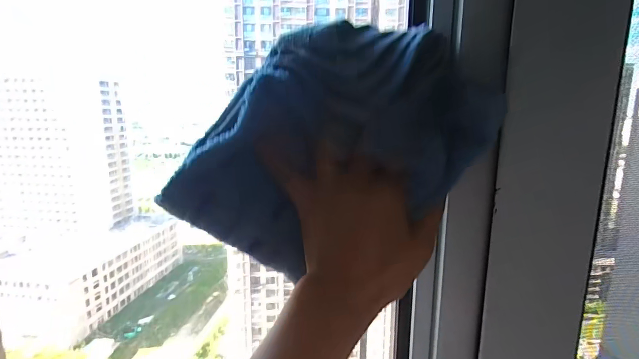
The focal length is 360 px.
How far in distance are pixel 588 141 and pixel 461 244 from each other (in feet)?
0.38

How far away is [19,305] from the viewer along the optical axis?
540 mm

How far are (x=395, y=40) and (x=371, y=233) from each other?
0.412ft

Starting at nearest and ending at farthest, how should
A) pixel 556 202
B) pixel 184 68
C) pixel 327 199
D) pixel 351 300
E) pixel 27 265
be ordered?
pixel 351 300
pixel 327 199
pixel 556 202
pixel 27 265
pixel 184 68

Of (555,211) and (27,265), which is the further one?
(27,265)

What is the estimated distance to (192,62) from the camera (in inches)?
28.45

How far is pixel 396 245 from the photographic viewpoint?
0.23m

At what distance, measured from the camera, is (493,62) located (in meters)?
0.24

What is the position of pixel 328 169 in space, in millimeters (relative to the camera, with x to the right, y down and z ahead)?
(7, -7, 257)

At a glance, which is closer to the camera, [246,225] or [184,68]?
[246,225]

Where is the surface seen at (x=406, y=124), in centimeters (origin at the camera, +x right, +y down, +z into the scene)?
(5.3, -3.4, 22.1)

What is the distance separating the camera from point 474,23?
245mm

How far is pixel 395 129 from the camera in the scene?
0.726 ft

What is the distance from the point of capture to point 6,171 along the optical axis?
516mm

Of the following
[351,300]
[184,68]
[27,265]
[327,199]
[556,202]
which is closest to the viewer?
[351,300]

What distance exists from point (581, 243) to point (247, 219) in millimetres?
253

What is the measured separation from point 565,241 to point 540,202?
0.113 feet

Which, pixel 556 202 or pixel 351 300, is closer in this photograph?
pixel 351 300

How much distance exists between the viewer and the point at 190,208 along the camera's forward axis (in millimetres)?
258

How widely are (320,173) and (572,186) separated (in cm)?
19.0

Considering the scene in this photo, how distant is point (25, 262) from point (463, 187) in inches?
24.44

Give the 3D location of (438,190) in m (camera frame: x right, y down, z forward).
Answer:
(0.077, 0.007, 0.234)

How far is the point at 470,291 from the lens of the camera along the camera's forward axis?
280mm
